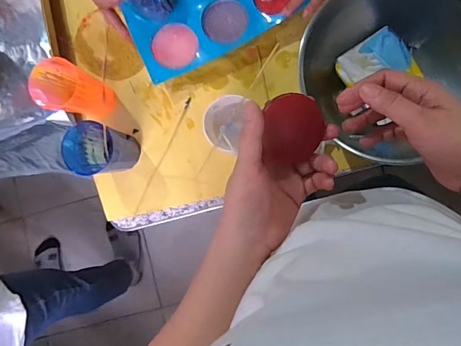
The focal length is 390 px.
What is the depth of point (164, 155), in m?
0.61
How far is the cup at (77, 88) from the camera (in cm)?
57.8
